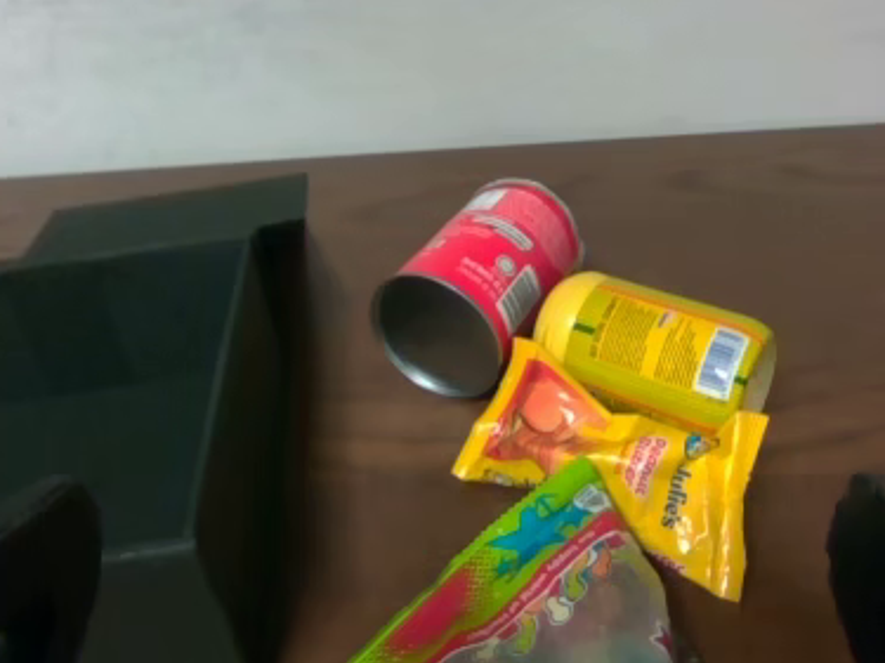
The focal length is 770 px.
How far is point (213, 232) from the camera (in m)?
0.538
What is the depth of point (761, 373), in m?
0.300
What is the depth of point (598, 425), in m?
0.293
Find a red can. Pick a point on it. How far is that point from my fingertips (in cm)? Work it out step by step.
Where the fingertips would meet: pixel (451, 535), depth ~ 9.5 cm
Red can: pixel (466, 281), depth ~ 33.7 cm
Forward = object depth - fingertip depth = 33.7 - 9.5 = 24.2 cm
Right of the fingertips ~ 0.6 cm
Down from the fingertips ~ -2.2 cm
Distance = sqrt(forward**2 + right**2 + down**2) = sqrt(24.2**2 + 0.6**2 + (-2.2)**2) = 24.3 cm
